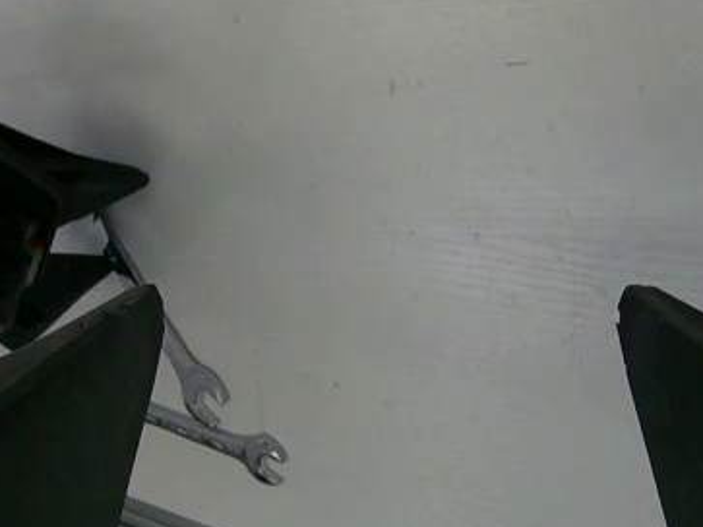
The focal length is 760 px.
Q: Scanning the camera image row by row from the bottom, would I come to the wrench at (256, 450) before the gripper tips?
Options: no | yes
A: yes
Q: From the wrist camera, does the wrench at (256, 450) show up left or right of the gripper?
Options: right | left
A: left
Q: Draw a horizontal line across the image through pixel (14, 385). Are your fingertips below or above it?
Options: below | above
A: above
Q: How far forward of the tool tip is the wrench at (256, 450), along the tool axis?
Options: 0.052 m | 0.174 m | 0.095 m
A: 0.095 m
